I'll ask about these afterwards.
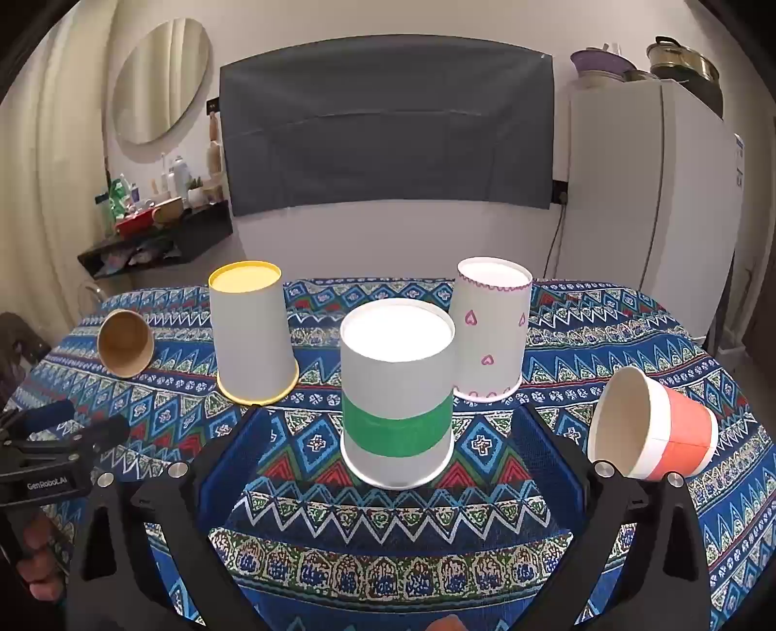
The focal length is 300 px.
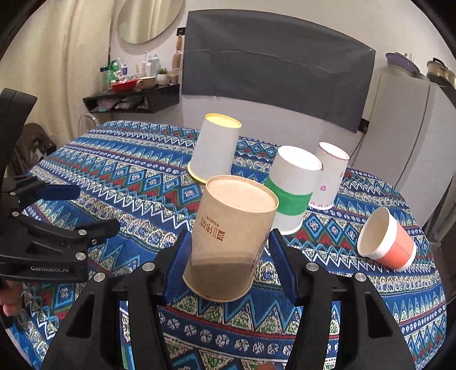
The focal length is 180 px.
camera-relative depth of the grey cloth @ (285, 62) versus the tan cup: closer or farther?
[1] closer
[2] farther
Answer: 2
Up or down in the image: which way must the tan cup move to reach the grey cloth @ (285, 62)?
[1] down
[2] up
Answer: 2
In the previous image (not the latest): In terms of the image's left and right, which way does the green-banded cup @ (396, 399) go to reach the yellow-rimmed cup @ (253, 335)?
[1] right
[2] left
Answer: 2
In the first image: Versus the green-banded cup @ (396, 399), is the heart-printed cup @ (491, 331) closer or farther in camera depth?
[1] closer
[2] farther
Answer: 2
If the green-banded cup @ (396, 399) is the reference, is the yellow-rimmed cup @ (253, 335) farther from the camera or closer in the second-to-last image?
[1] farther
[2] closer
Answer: 1
